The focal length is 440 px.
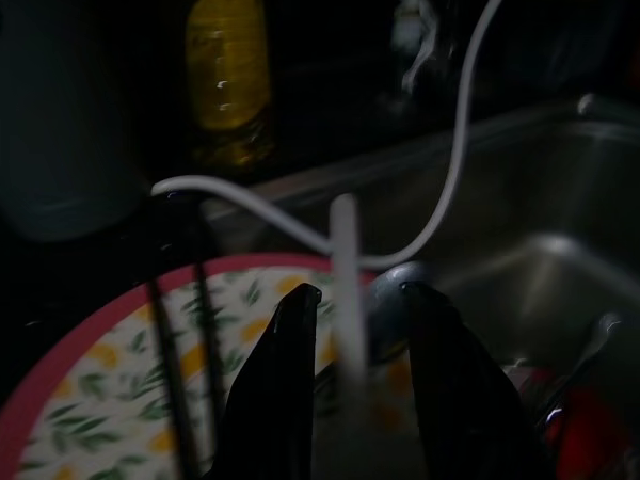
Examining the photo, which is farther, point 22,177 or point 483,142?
point 483,142

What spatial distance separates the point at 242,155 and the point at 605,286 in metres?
0.49

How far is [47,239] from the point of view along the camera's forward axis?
0.32m

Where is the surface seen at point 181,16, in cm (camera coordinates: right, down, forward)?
(-10.9, -17.7, 34.4)

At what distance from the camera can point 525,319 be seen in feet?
1.79

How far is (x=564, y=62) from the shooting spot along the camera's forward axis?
543 mm

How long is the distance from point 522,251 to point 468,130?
21.0 centimetres

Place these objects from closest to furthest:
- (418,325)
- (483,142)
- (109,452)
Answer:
(418,325) < (109,452) < (483,142)

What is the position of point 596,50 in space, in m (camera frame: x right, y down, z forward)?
(0.362, -0.248, 0.568)

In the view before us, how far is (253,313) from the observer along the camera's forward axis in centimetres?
25.1

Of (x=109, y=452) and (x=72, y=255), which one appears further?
(x=72, y=255)

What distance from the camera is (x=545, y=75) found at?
54.9cm

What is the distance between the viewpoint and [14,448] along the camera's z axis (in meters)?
0.18

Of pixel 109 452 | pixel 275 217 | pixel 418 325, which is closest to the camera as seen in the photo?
pixel 418 325

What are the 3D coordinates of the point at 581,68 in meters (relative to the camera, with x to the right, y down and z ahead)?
(0.344, -0.225, 0.570)

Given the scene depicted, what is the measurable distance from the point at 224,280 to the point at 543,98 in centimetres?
49.3

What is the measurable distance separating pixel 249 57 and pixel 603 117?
0.46 metres

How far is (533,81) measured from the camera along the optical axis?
22.06 inches

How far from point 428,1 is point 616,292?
42.7 cm

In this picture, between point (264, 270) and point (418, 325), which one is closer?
point (418, 325)

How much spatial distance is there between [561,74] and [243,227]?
0.46 metres

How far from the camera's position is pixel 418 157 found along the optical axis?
47.0 cm

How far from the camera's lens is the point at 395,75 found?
46.0cm
